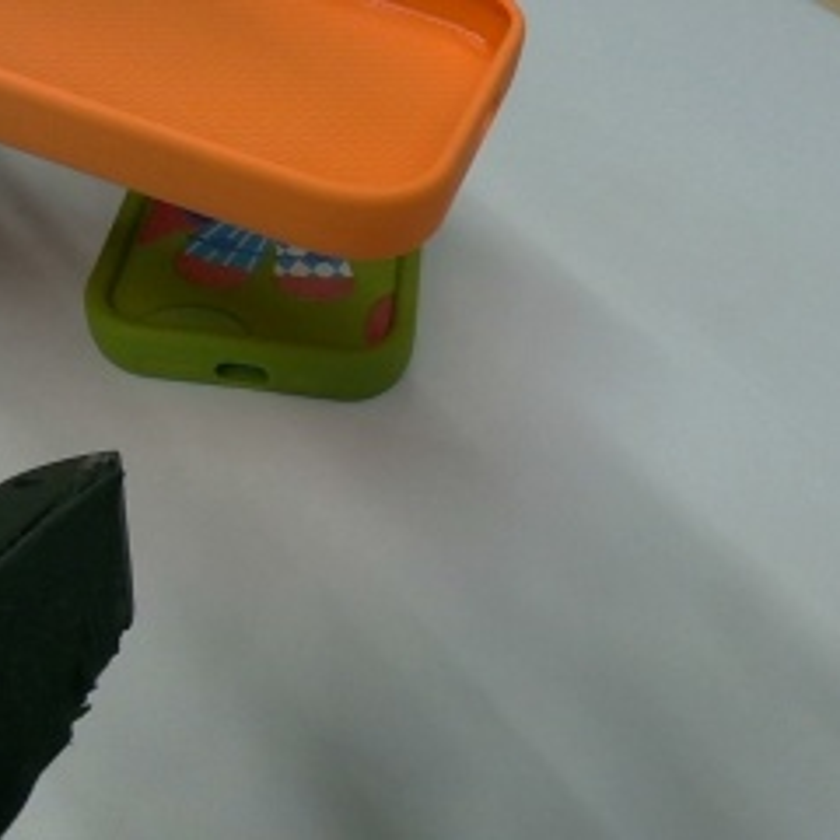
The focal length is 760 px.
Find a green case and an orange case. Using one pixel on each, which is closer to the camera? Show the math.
Green case: pixel (260, 327), depth: about 17.2 cm
Orange case: pixel (292, 113), depth: about 12.8 cm
Depths: 12.8 < 17.2
Answer: orange case
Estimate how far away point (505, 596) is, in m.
0.155
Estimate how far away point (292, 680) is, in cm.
14.1
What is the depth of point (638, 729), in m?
0.143
